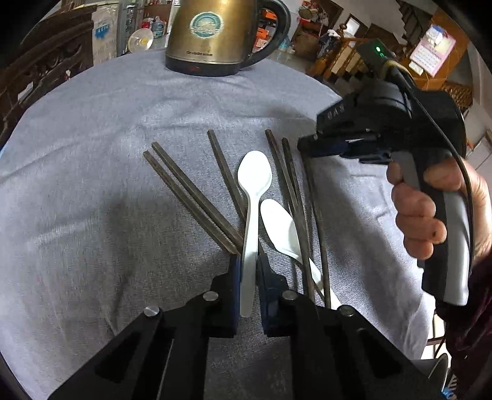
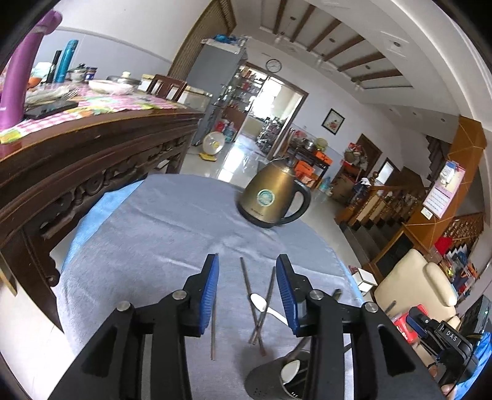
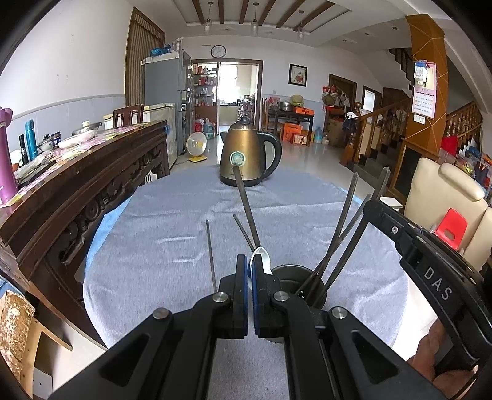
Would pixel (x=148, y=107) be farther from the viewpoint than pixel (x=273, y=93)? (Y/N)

N

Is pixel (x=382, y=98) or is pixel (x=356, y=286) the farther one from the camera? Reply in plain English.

Pixel (x=382, y=98).

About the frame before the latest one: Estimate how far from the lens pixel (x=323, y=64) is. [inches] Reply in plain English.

Maybe 114.6 in.

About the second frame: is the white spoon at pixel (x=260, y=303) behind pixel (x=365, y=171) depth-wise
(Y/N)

N

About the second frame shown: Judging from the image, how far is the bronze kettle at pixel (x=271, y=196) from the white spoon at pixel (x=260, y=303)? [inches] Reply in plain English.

I get 12.7 in.

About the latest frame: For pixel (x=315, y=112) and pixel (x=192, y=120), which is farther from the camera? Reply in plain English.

Looks like pixel (x=315, y=112).

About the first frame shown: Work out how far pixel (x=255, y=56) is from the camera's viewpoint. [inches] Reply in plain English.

Roughly 11.3 in from the viewpoint.

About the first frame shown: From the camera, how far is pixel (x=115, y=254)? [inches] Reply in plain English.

I'd say 4.4 in.

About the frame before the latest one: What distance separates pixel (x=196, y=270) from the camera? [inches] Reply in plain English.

It's roughly 14.3 in from the lens.

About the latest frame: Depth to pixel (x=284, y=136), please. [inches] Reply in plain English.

Looks like 163.6 in.

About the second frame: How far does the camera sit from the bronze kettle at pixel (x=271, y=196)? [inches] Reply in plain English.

Approximately 22.6 in.

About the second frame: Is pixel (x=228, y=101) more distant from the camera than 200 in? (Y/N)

N

